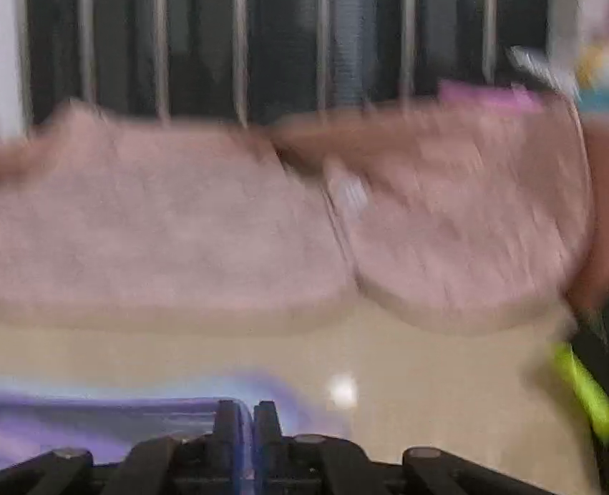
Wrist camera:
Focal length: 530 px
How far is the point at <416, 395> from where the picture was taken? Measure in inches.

10.3 in

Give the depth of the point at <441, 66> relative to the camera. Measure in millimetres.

801 mm

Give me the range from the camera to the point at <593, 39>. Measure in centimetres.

58.6 cm

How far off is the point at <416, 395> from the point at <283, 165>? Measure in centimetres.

50.7 cm

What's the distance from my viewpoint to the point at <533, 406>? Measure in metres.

0.253 m

